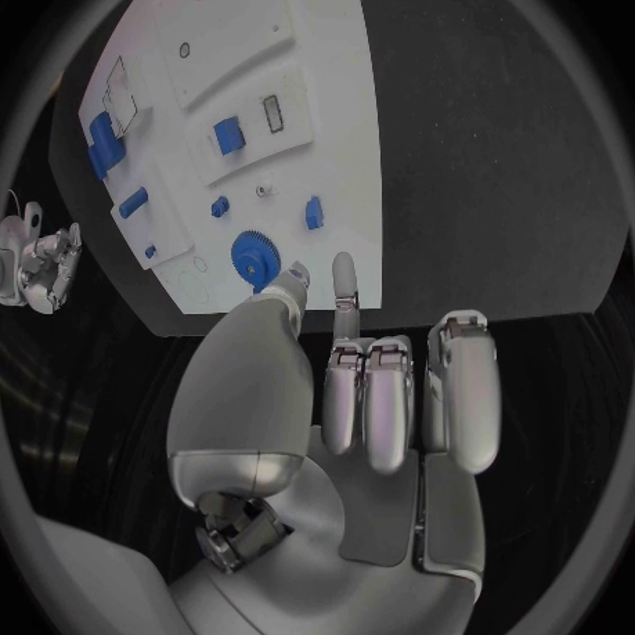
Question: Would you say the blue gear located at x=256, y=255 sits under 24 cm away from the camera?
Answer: yes

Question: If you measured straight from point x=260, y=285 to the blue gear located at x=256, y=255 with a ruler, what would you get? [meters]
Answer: They're about 0.033 m apart.

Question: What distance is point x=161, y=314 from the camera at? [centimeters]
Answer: Roughly 34.9 cm from the viewpoint.

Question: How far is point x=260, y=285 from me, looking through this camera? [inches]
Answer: Maybe 8.2 in.

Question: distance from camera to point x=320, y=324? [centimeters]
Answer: Roughly 27.2 cm.

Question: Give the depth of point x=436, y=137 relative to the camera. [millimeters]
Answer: I'd say 104 mm.

